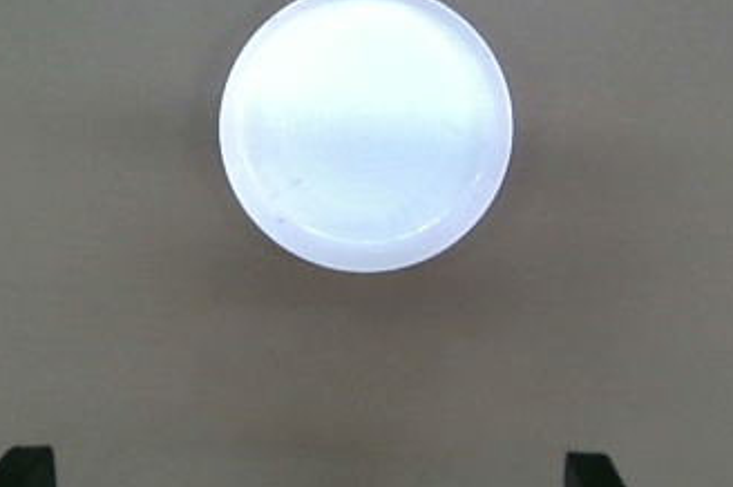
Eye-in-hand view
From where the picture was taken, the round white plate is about fifty-six centimetres away.
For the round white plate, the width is eighteen centimetres.
